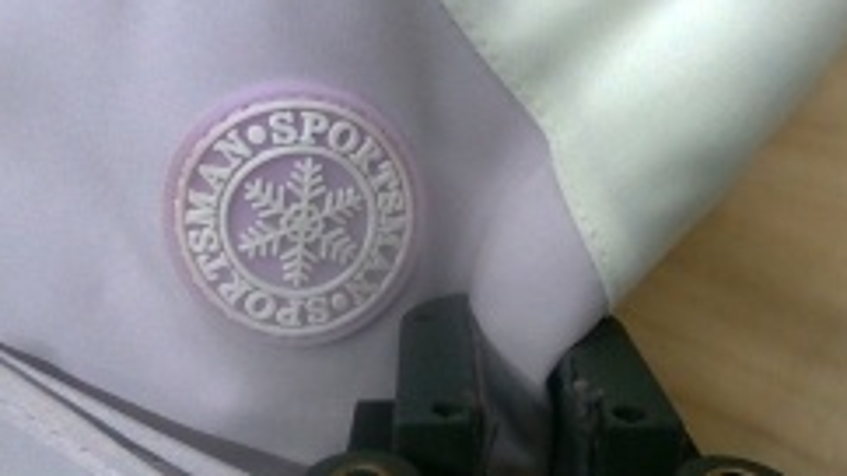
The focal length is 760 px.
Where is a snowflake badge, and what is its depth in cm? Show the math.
Location: (292, 222)
Edges: (210, 129), (380, 300)
Size in pixels = √((380 − 210)² + (300 − 129)²) = 241 px
True size ≈ 2.9 cm
Depth = focal length × true size / size in pixels = 760 × 2.9 / 241 = 9.1 cm
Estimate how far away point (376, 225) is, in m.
0.094
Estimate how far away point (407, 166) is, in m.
0.092
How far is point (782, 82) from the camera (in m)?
0.088
